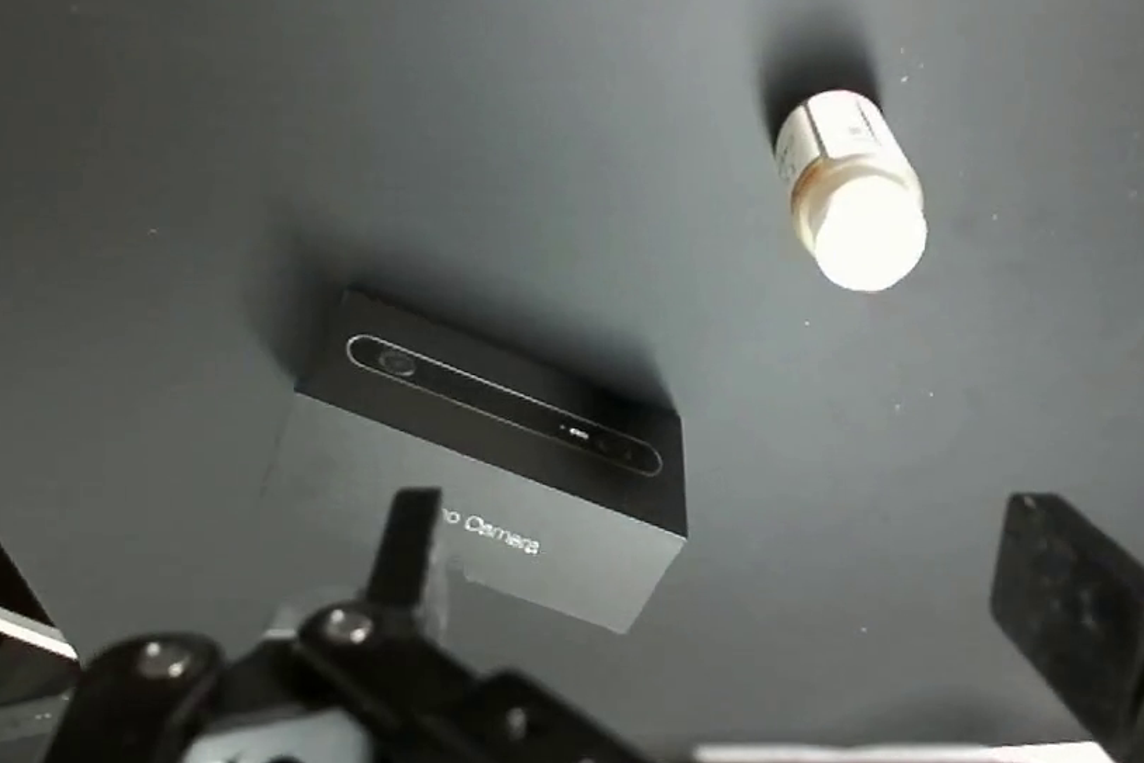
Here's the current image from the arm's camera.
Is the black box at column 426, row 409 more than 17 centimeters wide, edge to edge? No
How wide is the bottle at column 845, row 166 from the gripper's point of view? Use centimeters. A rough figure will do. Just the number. 5
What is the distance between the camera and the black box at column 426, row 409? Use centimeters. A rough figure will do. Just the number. 50
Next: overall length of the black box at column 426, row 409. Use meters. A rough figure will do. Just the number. 0.20
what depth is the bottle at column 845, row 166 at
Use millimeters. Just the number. 406
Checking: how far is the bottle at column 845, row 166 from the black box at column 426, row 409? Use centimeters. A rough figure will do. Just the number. 22
